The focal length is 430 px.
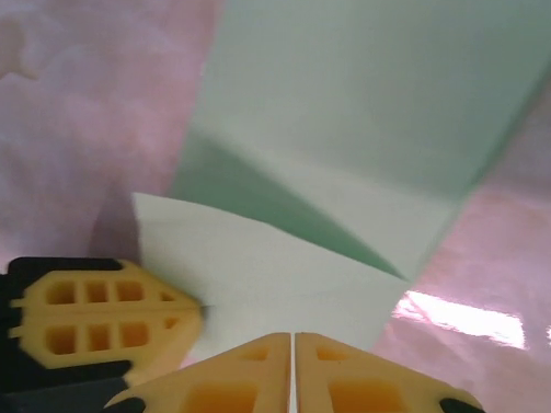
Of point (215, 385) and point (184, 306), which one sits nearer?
point (215, 385)

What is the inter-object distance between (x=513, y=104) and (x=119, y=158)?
145 mm

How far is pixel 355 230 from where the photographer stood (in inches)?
5.64

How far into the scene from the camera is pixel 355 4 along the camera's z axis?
123mm

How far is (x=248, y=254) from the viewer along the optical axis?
166 millimetres

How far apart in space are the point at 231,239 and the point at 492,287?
9.2 centimetres

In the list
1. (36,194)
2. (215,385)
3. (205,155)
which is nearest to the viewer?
(215,385)

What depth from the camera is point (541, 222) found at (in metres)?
0.12

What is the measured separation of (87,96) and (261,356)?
143 mm

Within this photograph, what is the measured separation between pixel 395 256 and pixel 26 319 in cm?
12.4

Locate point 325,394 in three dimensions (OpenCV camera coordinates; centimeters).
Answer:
(0.8, 2.8, 6.6)

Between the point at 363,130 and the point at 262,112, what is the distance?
0.04m

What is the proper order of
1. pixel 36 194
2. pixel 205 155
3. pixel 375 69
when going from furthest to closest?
pixel 36 194 → pixel 205 155 → pixel 375 69

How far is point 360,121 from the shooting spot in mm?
132

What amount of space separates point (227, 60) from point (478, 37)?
3.11 inches

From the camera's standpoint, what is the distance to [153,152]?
0.17 metres

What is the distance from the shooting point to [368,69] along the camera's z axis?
12.6 centimetres

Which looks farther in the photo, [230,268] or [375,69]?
[230,268]

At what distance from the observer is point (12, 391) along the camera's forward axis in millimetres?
130

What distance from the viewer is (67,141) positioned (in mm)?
190

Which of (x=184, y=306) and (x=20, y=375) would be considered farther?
(x=184, y=306)

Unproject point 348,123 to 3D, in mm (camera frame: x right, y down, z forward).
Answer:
(23, -26, 134)

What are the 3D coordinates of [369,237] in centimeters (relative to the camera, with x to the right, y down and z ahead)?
(3.1, 1.0, 14.2)
